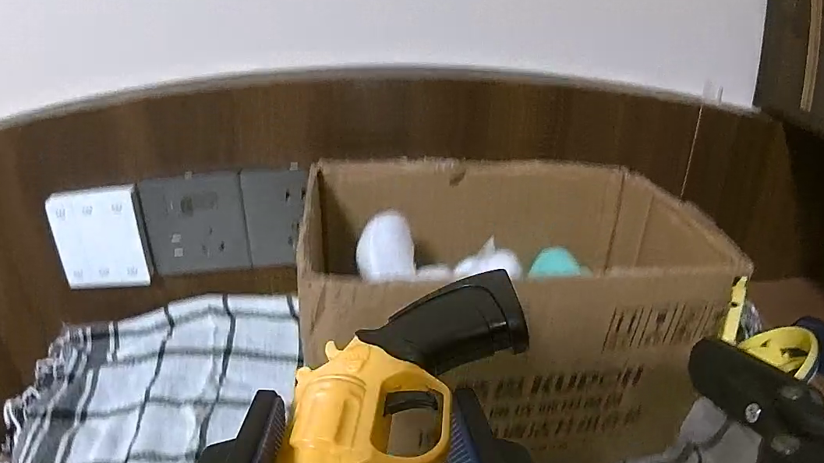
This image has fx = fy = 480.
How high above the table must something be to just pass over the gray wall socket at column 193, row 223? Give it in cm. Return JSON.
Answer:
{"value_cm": 11.1}
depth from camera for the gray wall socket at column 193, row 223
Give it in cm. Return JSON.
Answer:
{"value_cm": 36.8}
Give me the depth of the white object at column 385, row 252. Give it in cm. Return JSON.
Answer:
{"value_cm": 26.3}
